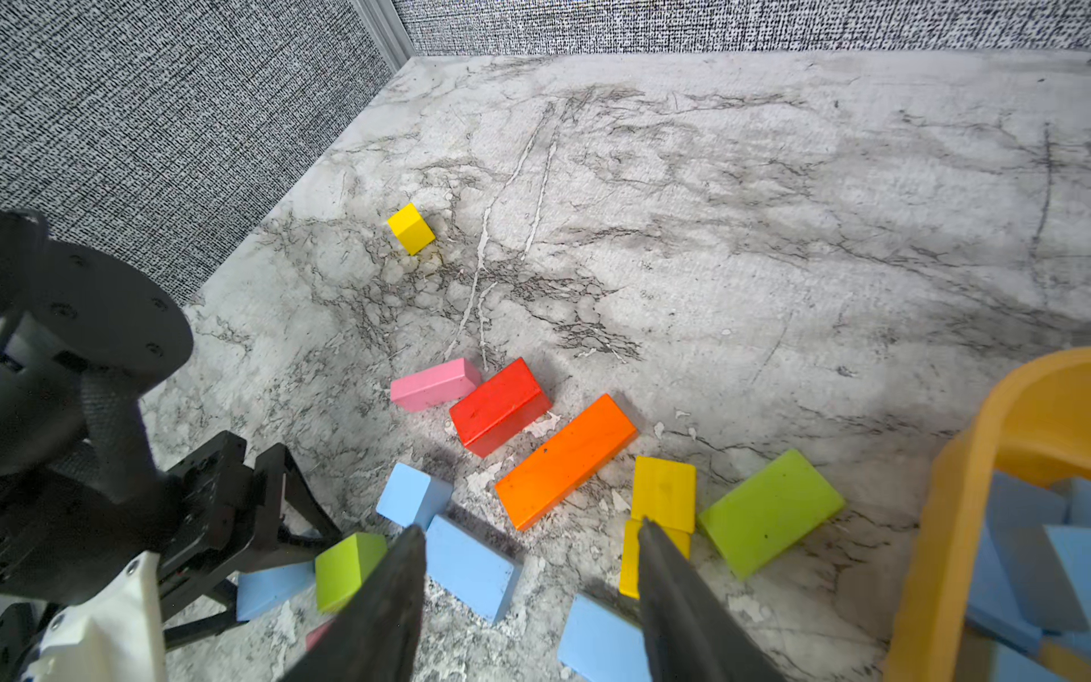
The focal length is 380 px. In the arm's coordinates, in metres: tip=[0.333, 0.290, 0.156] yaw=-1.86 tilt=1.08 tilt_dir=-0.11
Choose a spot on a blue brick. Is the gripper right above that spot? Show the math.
Blue brick: at (600, 649)
Going straight down, the gripper lands at: (616, 580)
Error right in the image: about -0.008 m
Error up in the image: about -0.028 m
Image right, in the arm's axes = (cos(yaw), sin(yaw)) = (cos(-1.86), sin(-1.86)) = (-0.285, -0.958)
Image up, in the arm's axes = (-sin(yaw), cos(yaw)) = (0.958, -0.285)
Move = error right * image right + error up * image up = -0.008 * (-0.285, -0.958) + (-0.028) * (0.958, -0.285) = (-0.025, 0.016) m
New position = tip + move = (0.333, 0.290) + (-0.025, 0.016) = (0.308, 0.306) m
Distance to move = sqrt((-0.025)^2 + 0.016^2) = 0.030 m
Lined up (within 0.02 m)? 0.030 >= 0.02, so no
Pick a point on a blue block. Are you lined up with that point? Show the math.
Blue block: at (471, 569)
Going straight down, the gripper lands at: (616, 580)
Error right in the image: about -0.081 m
Error up in the image: about 0.004 m
Image right, in the arm's axes = (cos(yaw), sin(yaw)) = (cos(-1.86), sin(-1.86)) = (-0.285, -0.958)
Image up, in the arm's axes = (-sin(yaw), cos(yaw)) = (0.958, -0.285)
Move = error right * image right + error up * image up = -0.081 * (-0.285, -0.958) + 0.004 * (0.958, -0.285) = (0.027, 0.076) m
New position = tip + move = (0.333, 0.290) + (0.027, 0.076) = (0.360, 0.366) m
Distance to move = sqrt(0.027^2 + 0.076^2) = 0.081 m
Lined up (within 0.02 m)? 0.081 >= 0.02, so no
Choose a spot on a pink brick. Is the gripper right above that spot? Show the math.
Pink brick: at (449, 382)
Going straight down, the gripper lands at: (616, 580)
Error right in the image: about -0.103 m
Error up in the image: about 0.113 m
Image right, in the arm's axes = (cos(yaw), sin(yaw)) = (cos(-1.86), sin(-1.86)) = (-0.285, -0.958)
Image up, in the arm's axes = (-sin(yaw), cos(yaw)) = (0.958, -0.285)
Move = error right * image right + error up * image up = -0.103 * (-0.285, -0.958) + 0.113 * (0.958, -0.285) = (0.138, 0.066) m
New position = tip + move = (0.333, 0.290) + (0.138, 0.066) = (0.471, 0.356) m
Distance to move = sqrt(0.138^2 + 0.066^2) = 0.153 m
Lined up (within 0.02 m)? 0.153 >= 0.02, so no
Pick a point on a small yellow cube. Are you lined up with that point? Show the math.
Small yellow cube: at (407, 223)
Going straight down, the gripper lands at: (616, 580)
Error right in the image: about -0.170 m
Error up in the image: about 0.282 m
Image right, in the arm's axes = (cos(yaw), sin(yaw)) = (cos(-1.86), sin(-1.86)) = (-0.285, -0.958)
Image up, in the arm's axes = (-sin(yaw), cos(yaw)) = (0.958, -0.285)
Move = error right * image right + error up * image up = -0.170 * (-0.285, -0.958) + 0.282 * (0.958, -0.285) = (0.319, 0.082) m
New position = tip + move = (0.333, 0.290) + (0.319, 0.082) = (0.652, 0.372) m
Distance to move = sqrt(0.319^2 + 0.082^2) = 0.329 m
Lined up (within 0.02 m)? 0.329 >= 0.02, so no
